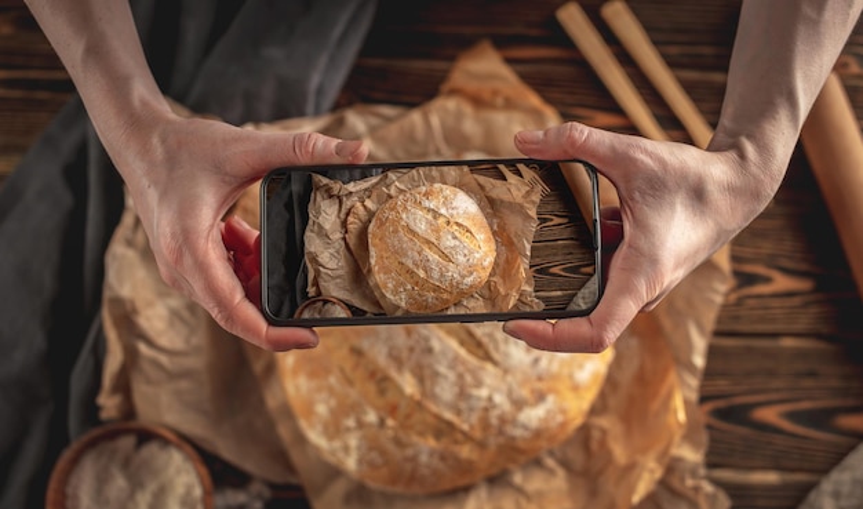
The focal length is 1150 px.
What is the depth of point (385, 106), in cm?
85.2
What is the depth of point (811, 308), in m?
0.864
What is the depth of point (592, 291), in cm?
55.1
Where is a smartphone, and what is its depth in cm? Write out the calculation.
Position in the image: (363, 266)
Edges: (261, 247), (600, 236)
Apparent span = sqrt((600 - 261)^2 + (247 - 236)^2) = 339 px
True span ≈ 16.4 cm
Depth = focal length * true span / apparent span = 1150 * 16.4 / 339 = 55.6 cm
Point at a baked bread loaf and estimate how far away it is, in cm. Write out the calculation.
Position in the image: (436, 403)
Edges: (290, 403), (593, 400)
Apparent span = sqrt((593 - 290)^2 + (403 - 400)^2) = 303 px
True span ≈ 19.8 cm
Depth = focal length * true span / apparent span = 1150 * 19.8 / 303 = 75.1 cm
